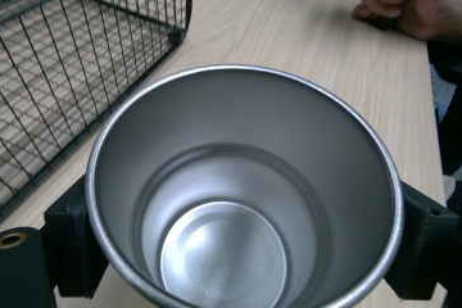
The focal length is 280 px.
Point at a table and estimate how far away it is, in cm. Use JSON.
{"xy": [322, 58], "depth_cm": 32.1}
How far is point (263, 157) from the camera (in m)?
0.103
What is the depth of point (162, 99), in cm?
8.0
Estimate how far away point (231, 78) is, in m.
0.085
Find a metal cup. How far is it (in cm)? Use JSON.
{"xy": [244, 193], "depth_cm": 11.2}
